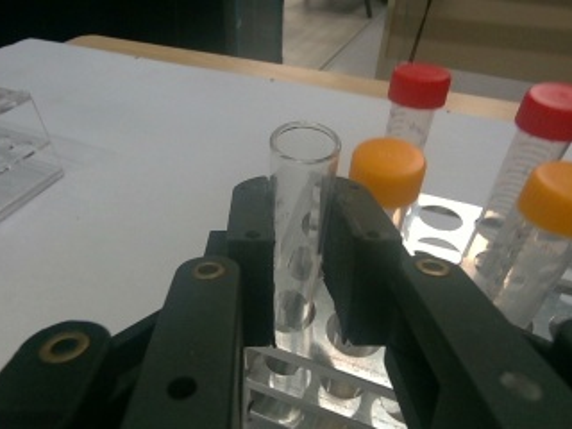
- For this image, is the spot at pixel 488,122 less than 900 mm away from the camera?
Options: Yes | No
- Yes
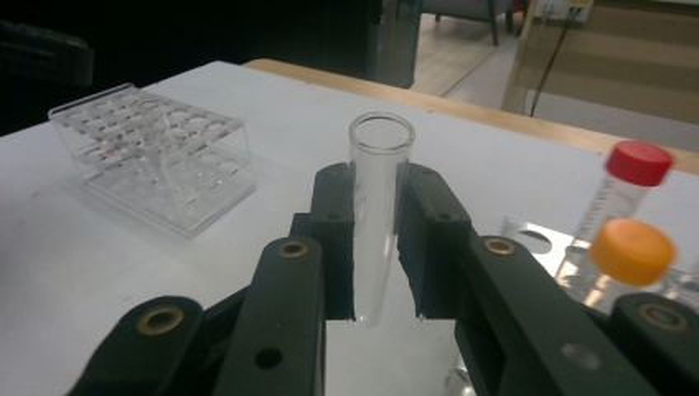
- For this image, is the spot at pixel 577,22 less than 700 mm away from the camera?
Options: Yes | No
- No
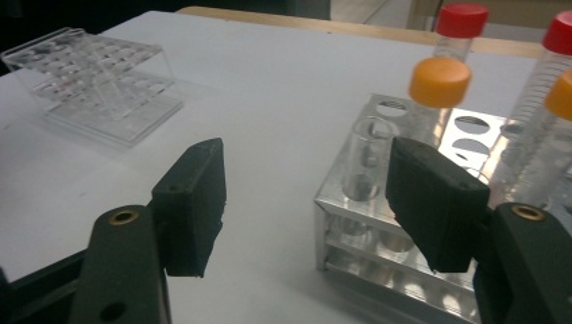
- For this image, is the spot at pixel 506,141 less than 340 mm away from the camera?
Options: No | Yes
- Yes
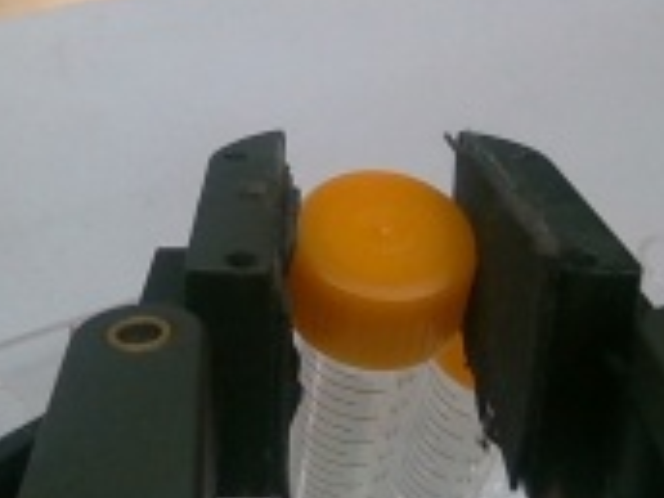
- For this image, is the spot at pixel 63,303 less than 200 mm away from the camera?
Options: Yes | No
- No
